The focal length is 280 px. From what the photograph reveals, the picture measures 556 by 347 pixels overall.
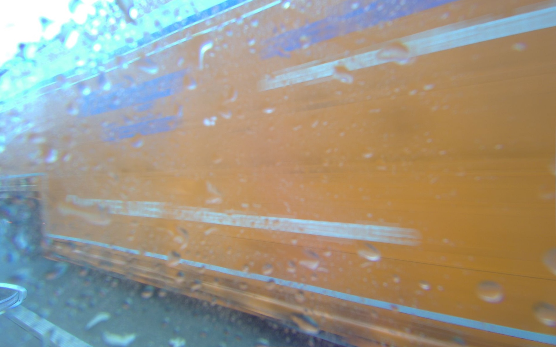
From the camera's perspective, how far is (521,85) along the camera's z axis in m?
1.69

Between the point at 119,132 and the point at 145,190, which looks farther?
the point at 119,132

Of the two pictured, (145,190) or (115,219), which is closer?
(145,190)

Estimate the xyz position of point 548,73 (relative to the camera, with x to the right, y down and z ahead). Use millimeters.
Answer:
(1548, -586, 1633)

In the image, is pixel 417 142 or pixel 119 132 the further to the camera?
pixel 119 132

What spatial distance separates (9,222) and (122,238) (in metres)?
4.34

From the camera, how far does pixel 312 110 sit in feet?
7.99

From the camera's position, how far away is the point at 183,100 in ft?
11.0

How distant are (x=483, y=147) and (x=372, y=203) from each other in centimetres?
77

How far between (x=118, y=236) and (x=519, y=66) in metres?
4.65

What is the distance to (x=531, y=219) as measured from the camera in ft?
5.40

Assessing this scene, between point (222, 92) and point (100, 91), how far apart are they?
246 cm

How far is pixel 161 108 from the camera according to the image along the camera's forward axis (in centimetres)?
355

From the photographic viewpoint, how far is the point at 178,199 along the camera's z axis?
3.36m

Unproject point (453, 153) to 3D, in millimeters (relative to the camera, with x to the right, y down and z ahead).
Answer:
(1167, -163, 1891)

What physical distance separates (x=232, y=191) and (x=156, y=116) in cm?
158

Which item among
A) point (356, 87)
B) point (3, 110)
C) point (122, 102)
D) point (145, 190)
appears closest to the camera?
point (356, 87)

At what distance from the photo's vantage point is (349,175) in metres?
2.26

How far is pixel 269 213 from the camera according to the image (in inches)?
105

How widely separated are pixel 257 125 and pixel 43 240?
5295mm

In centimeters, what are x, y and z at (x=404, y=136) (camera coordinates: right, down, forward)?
(91, -29, 204)

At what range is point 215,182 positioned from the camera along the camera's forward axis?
3.04 m

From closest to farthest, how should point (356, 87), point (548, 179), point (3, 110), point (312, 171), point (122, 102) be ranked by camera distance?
1. point (548, 179)
2. point (356, 87)
3. point (312, 171)
4. point (122, 102)
5. point (3, 110)
